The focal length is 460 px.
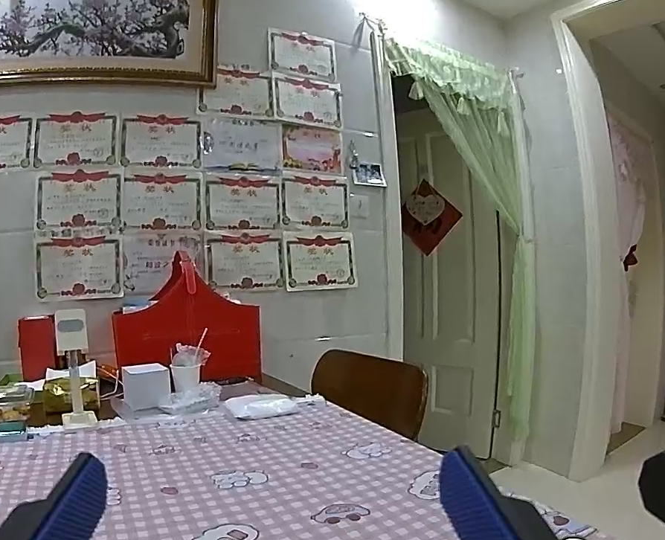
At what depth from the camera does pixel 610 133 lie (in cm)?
221.1

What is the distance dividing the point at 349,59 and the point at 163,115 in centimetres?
80.9

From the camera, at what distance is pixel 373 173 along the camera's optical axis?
5.822 feet

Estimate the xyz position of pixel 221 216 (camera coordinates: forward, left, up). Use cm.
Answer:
(146.9, 35.9, 18.1)

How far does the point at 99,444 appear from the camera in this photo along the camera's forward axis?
683 mm

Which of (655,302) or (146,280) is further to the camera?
(655,302)

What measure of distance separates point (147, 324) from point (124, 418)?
353 mm

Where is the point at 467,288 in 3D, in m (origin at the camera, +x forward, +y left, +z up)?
(2.438, -0.740, -0.085)

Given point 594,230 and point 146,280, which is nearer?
point 146,280

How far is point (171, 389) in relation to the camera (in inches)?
39.54

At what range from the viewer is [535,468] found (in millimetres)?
2152

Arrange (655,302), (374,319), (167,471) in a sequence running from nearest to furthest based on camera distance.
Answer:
(167,471), (374,319), (655,302)

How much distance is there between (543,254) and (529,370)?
60.4 centimetres

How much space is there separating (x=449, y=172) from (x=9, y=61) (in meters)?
2.176

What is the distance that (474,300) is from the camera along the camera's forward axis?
241.5 centimetres

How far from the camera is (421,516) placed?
47.5 centimetres

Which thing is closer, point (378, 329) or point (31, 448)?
point (31, 448)

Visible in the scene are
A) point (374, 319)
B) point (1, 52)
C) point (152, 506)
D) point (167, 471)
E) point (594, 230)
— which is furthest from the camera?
point (594, 230)

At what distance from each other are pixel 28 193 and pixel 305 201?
0.934 m

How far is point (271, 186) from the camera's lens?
1563mm

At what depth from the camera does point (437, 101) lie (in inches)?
76.17

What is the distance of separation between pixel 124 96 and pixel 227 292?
74.8 centimetres

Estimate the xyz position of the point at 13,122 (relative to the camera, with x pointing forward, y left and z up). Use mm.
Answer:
(1137, 970, 508)
